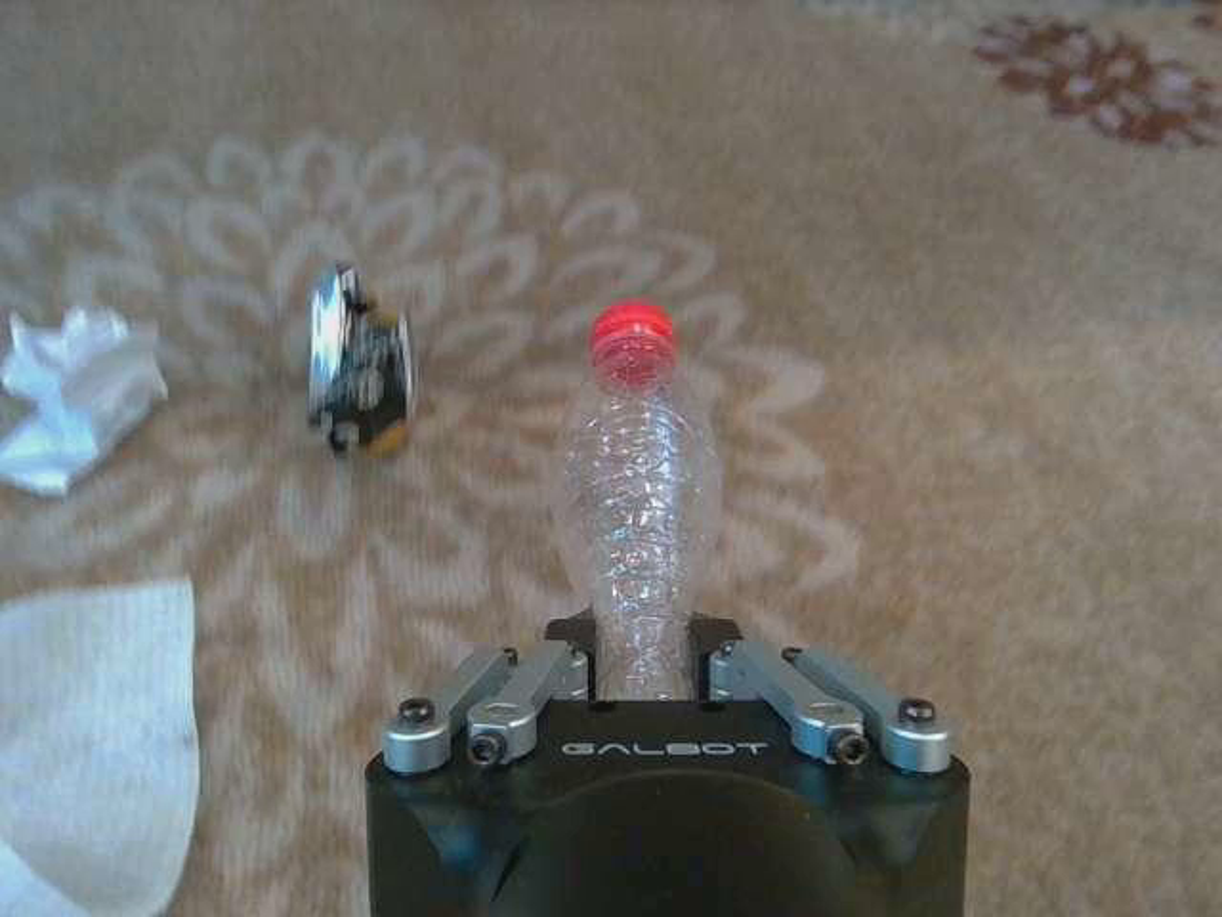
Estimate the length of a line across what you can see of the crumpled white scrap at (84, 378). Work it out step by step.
Actual size: about 6.3 cm
Edges: (84, 308), (84, 472)
Size in pixels = 472 - 308 = 164 px
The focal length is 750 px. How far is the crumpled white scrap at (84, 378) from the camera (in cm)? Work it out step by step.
Depth = focal length * actual size / size in pixels = 750 * 6.3 / 164 = 28.8 cm
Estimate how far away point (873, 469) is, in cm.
33.1
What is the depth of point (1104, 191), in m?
0.501
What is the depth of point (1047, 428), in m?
0.358
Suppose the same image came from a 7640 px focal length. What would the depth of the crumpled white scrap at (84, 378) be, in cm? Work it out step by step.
Depth = focal length * actual size / size in pixels = 7640 * 6.3 / 164 = 293.5 cm
